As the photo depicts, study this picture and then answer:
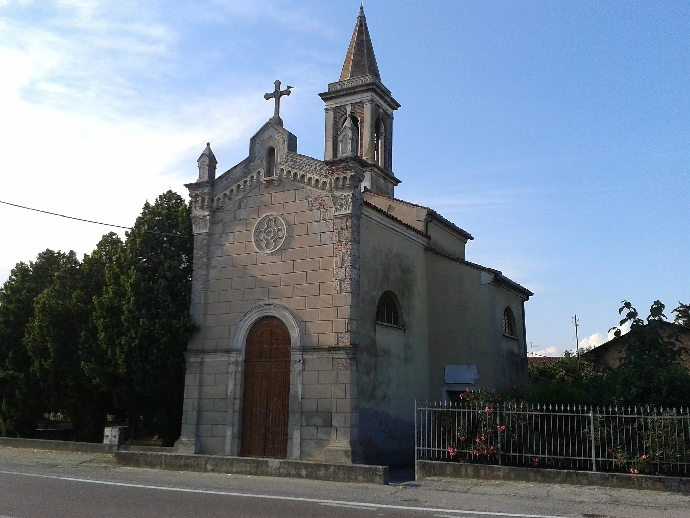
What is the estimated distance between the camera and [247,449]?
52.4ft

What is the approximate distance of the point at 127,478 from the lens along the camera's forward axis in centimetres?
1282

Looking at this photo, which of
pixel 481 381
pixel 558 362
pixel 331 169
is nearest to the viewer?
pixel 331 169

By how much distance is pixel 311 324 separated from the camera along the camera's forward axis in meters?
15.6

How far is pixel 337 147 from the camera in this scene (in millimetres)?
28516

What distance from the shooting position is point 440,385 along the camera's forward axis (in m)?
19.3

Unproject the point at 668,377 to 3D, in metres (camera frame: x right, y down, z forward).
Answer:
(7.60, 2.77, 13.96)

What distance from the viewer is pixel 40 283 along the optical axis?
72.5 feet

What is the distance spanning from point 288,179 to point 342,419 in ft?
22.5

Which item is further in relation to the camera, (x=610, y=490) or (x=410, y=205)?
(x=410, y=205)

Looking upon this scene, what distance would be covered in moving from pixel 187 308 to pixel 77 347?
4.25m

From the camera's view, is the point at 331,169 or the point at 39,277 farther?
the point at 39,277

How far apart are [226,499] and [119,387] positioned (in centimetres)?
913

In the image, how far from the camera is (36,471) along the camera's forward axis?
13945 mm

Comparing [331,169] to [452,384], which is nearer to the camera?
[331,169]

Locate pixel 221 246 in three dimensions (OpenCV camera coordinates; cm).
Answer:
(-369, -38, 1780)

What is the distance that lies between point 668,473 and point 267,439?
9373 millimetres

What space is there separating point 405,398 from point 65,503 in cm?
1005

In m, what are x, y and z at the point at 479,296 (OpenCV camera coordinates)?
(4.47, 1.24, 19.70)

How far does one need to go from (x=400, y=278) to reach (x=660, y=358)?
7.62 m

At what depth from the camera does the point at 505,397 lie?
49.5ft

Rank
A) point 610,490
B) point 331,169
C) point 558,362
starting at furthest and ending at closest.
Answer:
point 558,362 → point 331,169 → point 610,490

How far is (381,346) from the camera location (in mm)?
16547
